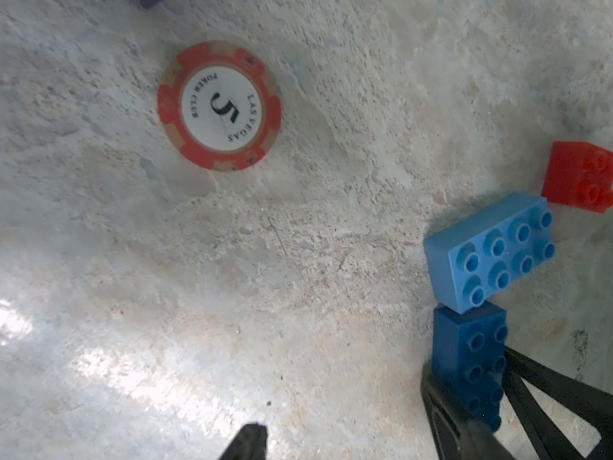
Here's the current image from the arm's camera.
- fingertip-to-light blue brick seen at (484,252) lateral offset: right by 5.7cm
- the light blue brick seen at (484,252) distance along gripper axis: 8.9cm
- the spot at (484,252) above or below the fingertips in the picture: above
